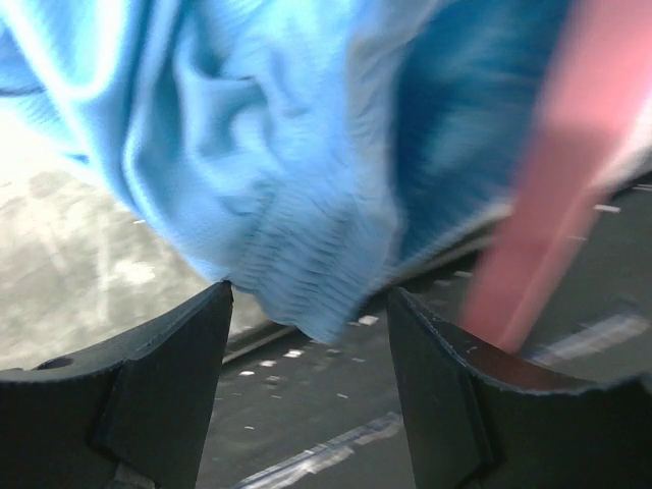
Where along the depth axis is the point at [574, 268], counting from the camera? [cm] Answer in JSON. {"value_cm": 18.8}
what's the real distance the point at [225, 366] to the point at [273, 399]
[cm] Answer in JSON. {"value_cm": 3.0}
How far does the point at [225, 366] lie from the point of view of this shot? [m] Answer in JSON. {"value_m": 0.189}
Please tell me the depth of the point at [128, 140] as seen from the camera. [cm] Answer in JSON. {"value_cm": 13.2}
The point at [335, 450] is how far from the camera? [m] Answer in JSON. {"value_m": 0.209}
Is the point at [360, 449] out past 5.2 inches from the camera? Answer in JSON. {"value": true}
